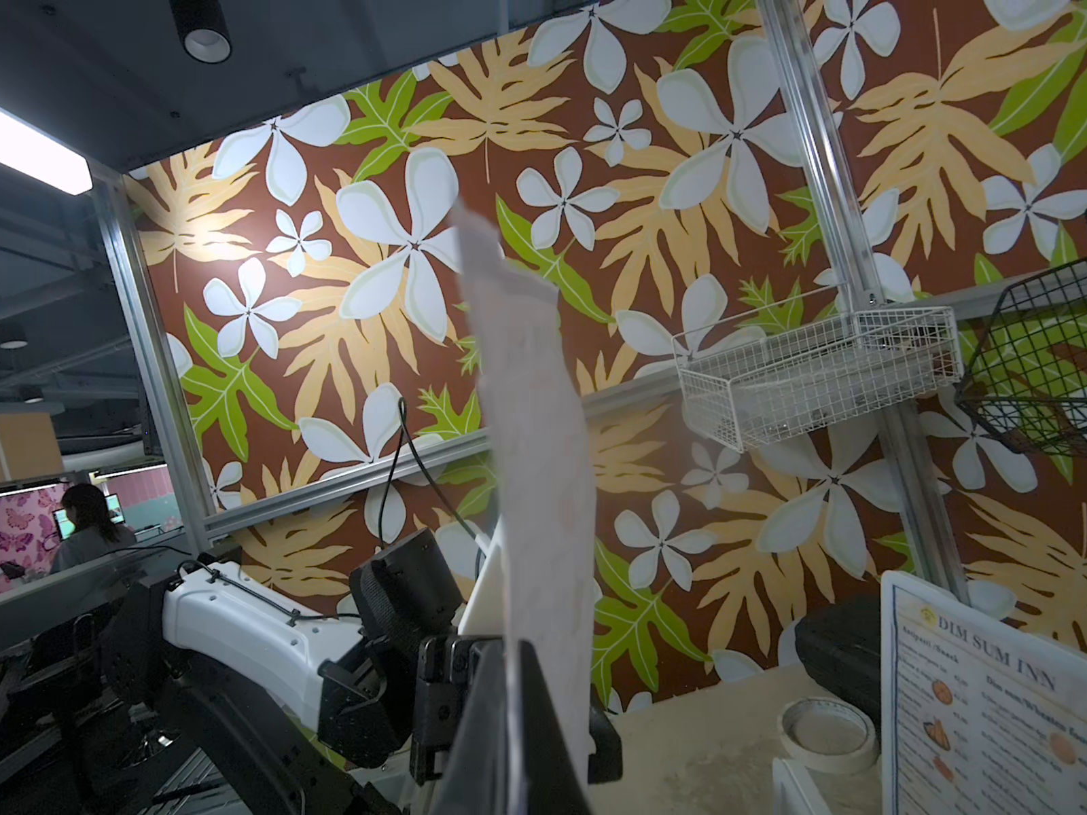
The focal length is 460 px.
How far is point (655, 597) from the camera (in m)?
0.699
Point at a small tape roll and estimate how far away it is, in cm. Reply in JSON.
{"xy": [840, 748], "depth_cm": 48.5}
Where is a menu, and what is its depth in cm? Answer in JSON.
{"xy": [1017, 725], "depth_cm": 28.8}
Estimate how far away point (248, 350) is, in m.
0.701
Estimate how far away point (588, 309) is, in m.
0.688
